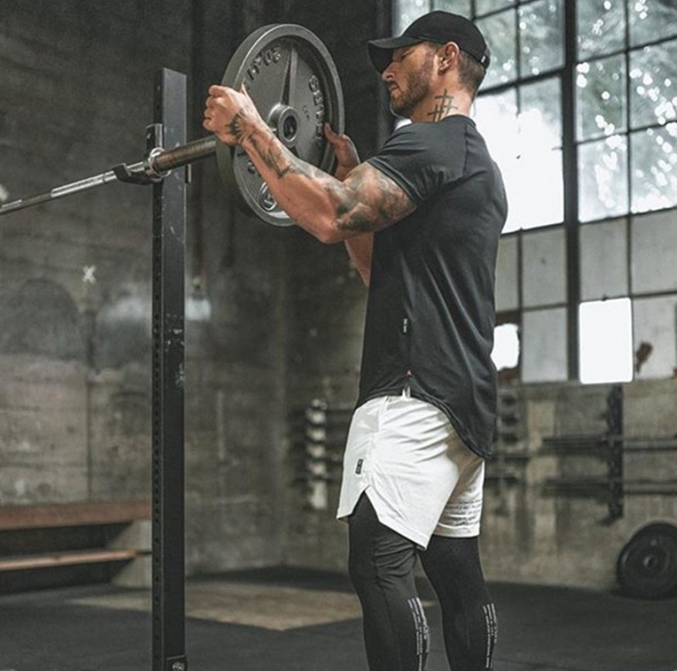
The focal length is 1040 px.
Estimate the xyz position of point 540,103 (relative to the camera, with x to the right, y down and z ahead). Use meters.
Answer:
(1.15, -1.32, 5.95)

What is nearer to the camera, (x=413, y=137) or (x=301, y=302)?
(x=413, y=137)

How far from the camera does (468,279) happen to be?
1533mm

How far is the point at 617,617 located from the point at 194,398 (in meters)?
3.01

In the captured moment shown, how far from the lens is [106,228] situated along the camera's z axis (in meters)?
6.10

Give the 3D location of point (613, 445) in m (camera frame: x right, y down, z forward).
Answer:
(1.42, 0.57, 5.38)

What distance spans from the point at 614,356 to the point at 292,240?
8.36 ft

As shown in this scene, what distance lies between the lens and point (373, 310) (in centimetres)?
154

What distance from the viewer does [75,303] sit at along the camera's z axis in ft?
19.3

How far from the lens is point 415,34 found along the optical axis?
5.15ft

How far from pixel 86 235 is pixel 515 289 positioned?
247 cm

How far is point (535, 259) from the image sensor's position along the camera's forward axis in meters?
5.88

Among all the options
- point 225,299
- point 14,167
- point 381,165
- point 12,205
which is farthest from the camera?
point 225,299

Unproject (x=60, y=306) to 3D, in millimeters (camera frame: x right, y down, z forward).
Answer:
(-1548, -159, 5805)

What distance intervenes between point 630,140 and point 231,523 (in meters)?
3.38

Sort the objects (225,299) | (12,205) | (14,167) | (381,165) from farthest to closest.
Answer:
1. (225,299)
2. (14,167)
3. (12,205)
4. (381,165)

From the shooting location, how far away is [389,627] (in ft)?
4.66

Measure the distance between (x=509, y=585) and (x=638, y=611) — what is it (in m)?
1.08

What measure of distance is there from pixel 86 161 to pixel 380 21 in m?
2.10

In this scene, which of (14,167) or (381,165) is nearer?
(381,165)

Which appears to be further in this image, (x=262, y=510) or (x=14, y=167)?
(x=262, y=510)

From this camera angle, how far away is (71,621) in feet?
14.6

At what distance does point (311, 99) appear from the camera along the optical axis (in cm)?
197
